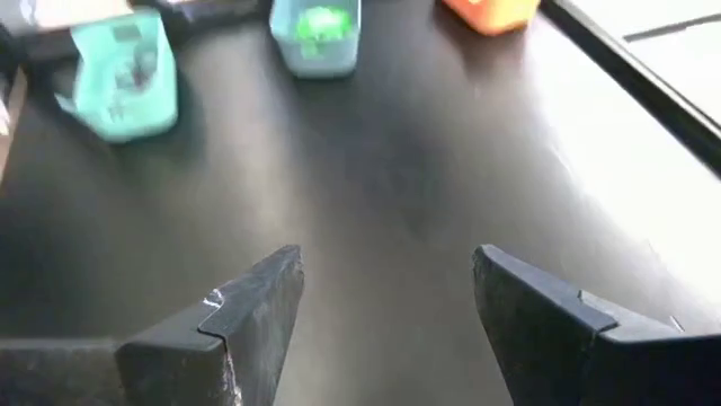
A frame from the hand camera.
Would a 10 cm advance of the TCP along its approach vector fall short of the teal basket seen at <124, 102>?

Yes.

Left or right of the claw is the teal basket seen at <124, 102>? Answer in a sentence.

In the photo, the teal basket seen at <124, 102> is found to the left of the gripper.

